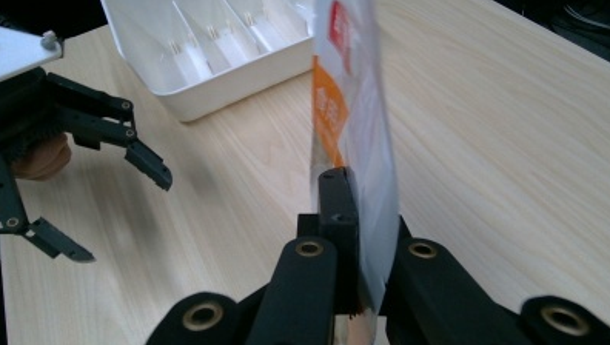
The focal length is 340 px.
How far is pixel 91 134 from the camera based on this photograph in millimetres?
239

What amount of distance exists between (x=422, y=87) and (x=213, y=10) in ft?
0.866

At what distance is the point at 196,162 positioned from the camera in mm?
329

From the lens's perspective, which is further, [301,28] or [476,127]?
[301,28]

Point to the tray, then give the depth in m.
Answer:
[210, 43], 0.418 m

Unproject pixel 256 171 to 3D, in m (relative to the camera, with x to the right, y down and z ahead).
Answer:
(-0.045, -0.001, 0.315)

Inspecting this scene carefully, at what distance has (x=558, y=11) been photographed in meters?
1.377

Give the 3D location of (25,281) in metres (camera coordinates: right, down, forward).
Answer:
(-0.230, 0.089, 0.279)

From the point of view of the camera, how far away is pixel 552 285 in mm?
236

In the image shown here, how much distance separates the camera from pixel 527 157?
0.295 metres

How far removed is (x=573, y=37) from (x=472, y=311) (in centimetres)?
176.4

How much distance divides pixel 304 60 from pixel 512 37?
0.249 meters

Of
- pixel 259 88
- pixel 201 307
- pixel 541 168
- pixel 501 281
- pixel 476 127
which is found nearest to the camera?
pixel 201 307

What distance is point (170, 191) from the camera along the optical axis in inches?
12.34

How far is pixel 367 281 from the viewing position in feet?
0.246

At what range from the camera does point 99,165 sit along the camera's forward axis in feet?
1.114

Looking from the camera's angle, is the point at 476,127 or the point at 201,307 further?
the point at 476,127

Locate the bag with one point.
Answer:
[353, 130]

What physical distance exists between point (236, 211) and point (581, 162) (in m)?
0.307
